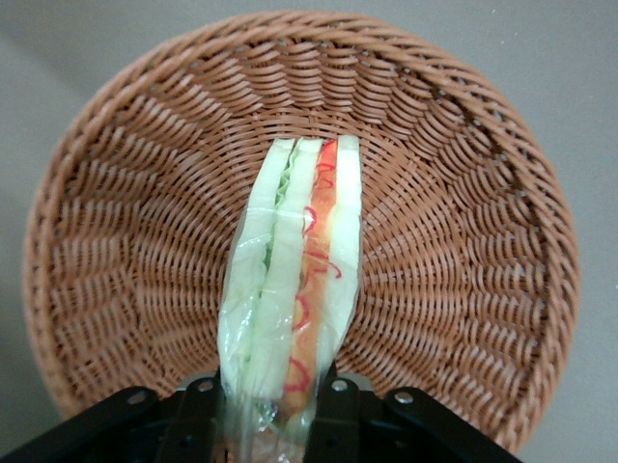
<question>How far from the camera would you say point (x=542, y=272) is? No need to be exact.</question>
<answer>I'd estimate 195 millimeters.</answer>
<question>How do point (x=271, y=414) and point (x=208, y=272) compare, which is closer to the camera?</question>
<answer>Point (x=271, y=414) is nearer the lens.</answer>
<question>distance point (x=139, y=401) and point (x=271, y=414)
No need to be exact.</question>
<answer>Just about 41 millimeters.</answer>
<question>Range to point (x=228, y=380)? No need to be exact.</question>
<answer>I'd estimate 125 millimeters.</answer>
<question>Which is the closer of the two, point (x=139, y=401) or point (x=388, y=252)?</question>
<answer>I'd say point (x=139, y=401).</answer>
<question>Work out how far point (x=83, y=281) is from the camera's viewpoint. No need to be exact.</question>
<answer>I'd estimate 220 millimeters.</answer>
